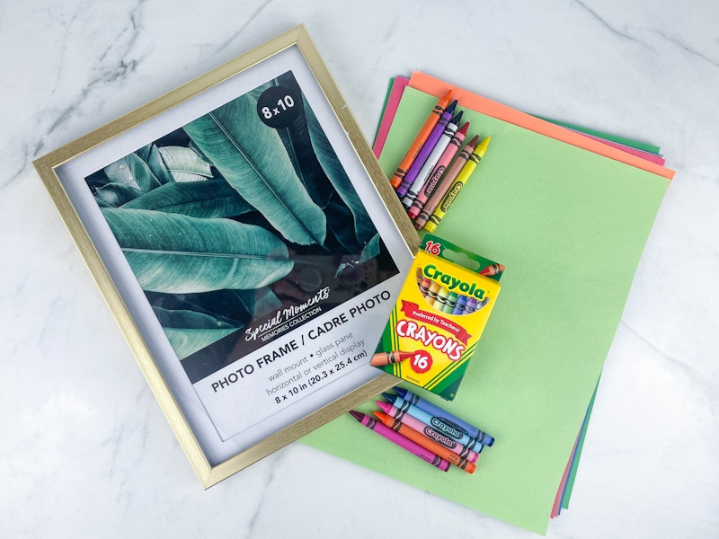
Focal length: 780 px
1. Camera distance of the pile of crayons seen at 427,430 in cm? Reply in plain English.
Around 65.0 cm.
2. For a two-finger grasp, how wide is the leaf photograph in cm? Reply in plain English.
Just about 18.9 cm.
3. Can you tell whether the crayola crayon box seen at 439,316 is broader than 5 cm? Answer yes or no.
yes
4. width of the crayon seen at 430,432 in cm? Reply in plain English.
The crayon seen at 430,432: about 0.8 cm.
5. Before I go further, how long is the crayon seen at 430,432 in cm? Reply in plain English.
I'd say 9.5 cm.
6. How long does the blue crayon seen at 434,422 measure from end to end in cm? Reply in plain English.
9.3 cm.
